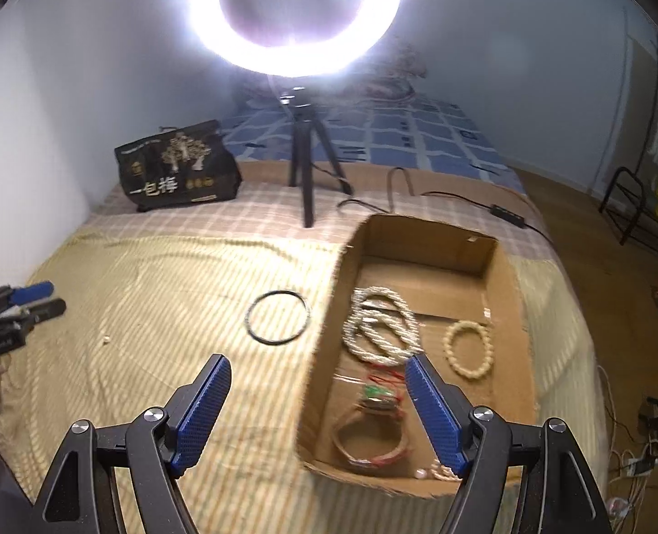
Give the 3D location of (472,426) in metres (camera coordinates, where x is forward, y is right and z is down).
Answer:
(0.066, 0.044, 0.047)

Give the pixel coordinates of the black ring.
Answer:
(277, 316)

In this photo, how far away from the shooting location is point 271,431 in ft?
0.68

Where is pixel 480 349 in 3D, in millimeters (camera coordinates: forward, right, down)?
(249, 157, 82)

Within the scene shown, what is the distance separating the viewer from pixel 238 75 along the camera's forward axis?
92.9 centimetres

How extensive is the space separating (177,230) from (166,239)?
0.091 ft

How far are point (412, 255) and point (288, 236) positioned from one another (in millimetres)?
169

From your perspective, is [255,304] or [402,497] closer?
[402,497]

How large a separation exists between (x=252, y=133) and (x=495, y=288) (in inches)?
31.48

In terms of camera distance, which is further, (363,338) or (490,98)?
(490,98)

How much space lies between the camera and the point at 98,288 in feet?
1.06

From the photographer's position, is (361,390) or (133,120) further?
(133,120)

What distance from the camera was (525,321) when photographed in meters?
0.20

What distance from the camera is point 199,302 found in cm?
30.7

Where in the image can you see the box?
[320,368]

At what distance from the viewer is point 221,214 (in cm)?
44.0

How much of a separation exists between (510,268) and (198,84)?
1.07m

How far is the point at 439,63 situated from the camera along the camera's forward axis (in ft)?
3.71

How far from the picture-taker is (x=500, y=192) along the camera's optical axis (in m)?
0.49
